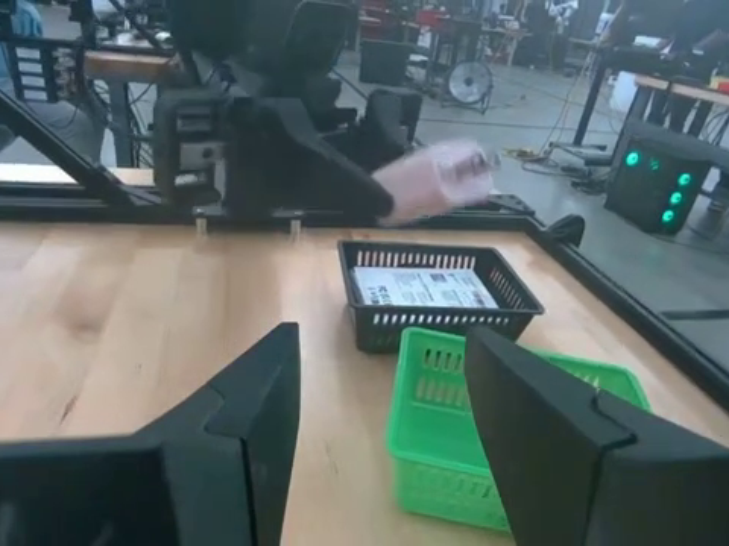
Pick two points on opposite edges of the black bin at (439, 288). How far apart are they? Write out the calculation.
Actual span ≈ 15.5 cm
Edges: (347, 297), (535, 297)
Span in the image = 535 - 347 = 188 px
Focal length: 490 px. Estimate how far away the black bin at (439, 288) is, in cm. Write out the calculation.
Depth = focal length · actual span / span in the image = 490 · 15.5 / 188 = 40.4 cm
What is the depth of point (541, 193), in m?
3.553
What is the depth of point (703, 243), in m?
3.050
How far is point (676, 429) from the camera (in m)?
0.066
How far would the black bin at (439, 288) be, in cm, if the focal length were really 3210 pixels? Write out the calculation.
Depth = focal length · actual span / span in the image = 3210 · 15.5 / 188 = 264.7 cm
